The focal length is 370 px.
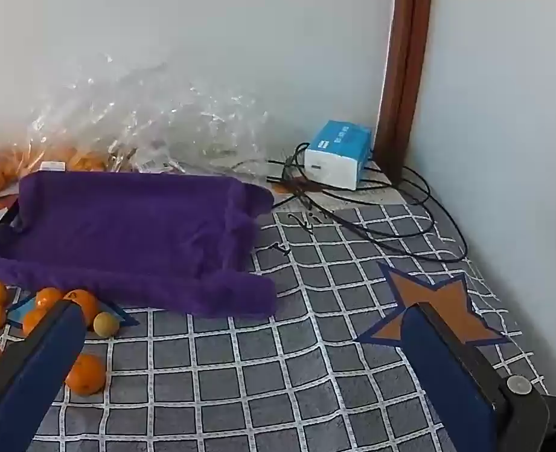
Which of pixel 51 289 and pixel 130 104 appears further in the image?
pixel 130 104

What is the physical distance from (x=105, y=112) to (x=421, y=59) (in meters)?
0.579

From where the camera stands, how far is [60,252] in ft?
1.382

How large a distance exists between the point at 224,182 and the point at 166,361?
27.4cm

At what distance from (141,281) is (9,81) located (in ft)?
1.588

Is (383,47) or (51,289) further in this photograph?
(383,47)

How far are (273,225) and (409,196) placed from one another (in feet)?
0.863

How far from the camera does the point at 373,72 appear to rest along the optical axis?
0.672 meters

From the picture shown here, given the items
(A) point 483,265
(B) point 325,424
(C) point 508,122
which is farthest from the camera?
(A) point 483,265

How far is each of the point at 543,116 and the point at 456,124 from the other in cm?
19.5

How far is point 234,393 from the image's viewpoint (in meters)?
0.319

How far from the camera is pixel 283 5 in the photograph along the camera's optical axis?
559mm

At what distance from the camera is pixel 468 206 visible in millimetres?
556

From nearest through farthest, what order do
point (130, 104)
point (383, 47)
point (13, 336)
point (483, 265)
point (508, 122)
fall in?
point (13, 336)
point (508, 122)
point (483, 265)
point (130, 104)
point (383, 47)

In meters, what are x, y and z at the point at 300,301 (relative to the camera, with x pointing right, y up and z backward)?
(0.025, -0.083, -0.400)

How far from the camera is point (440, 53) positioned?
0.558 meters

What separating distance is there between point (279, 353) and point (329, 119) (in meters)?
0.500

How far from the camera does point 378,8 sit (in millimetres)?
593

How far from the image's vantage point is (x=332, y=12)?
583 millimetres

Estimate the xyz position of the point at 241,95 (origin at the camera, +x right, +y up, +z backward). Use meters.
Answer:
(-0.053, 0.197, -0.539)

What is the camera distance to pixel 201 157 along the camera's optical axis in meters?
0.592

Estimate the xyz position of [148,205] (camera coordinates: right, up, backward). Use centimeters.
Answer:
(-18.7, 2.8, -51.6)

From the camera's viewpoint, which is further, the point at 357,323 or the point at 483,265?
the point at 483,265
